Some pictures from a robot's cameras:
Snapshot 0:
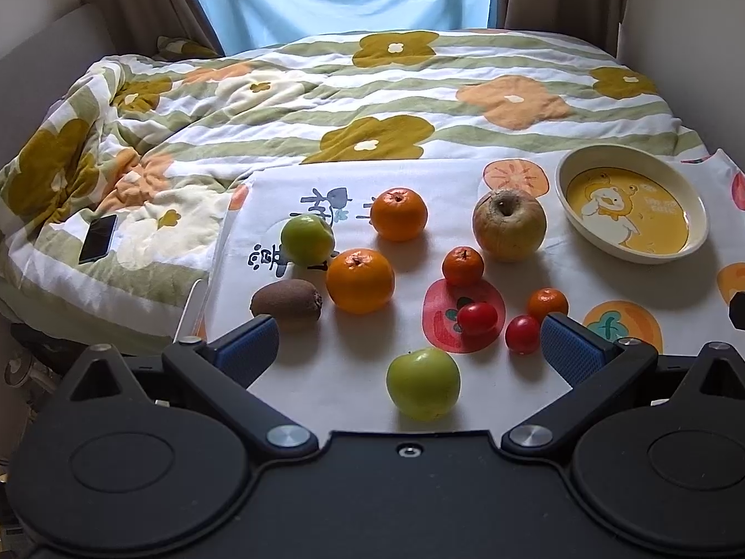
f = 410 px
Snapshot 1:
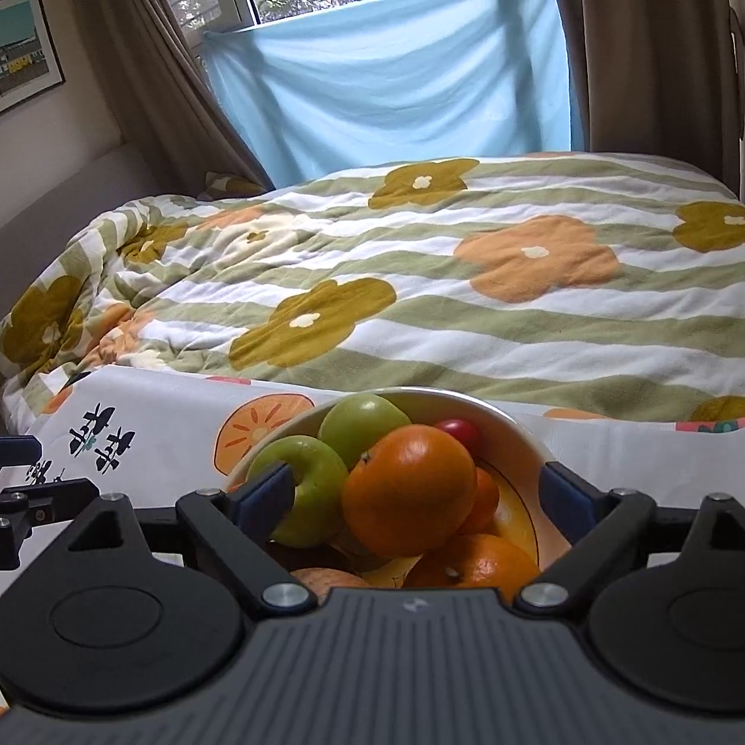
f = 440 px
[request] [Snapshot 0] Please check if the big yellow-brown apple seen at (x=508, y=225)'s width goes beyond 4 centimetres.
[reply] yes
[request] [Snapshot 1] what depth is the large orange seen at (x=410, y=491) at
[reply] The large orange seen at (x=410, y=491) lies at roughly 16.0 centimetres from the camera.
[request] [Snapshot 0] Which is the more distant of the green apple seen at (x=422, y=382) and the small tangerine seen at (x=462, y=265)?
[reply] Between the green apple seen at (x=422, y=382) and the small tangerine seen at (x=462, y=265), the more distant from the lens is the small tangerine.
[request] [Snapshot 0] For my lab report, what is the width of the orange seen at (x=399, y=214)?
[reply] For the orange seen at (x=399, y=214), the width is 5.9 centimetres.
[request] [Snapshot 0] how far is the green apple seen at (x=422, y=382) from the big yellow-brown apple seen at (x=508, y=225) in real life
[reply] In the real scene, the big yellow-brown apple seen at (x=508, y=225) and the green apple seen at (x=422, y=382) are separated by 16.6 centimetres, point to point.
